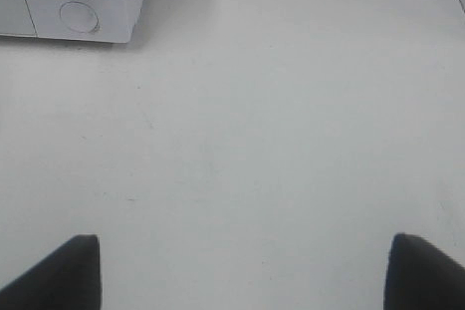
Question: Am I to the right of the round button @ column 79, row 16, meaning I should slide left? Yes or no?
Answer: yes

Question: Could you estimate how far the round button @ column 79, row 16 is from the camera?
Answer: 48.1 centimetres

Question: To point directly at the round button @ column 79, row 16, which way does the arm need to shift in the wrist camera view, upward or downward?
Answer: up

